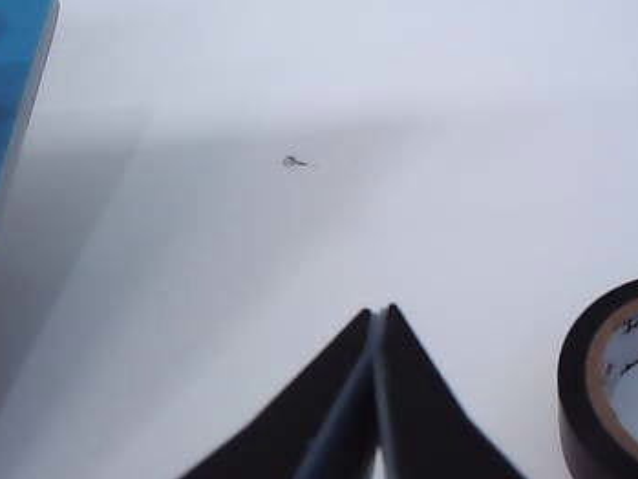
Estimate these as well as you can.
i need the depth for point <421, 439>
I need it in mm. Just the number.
97
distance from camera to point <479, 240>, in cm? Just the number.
23
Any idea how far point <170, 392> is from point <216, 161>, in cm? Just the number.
10
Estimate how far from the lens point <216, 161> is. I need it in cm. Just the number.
29
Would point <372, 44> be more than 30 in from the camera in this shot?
nope
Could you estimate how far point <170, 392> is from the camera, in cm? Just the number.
22
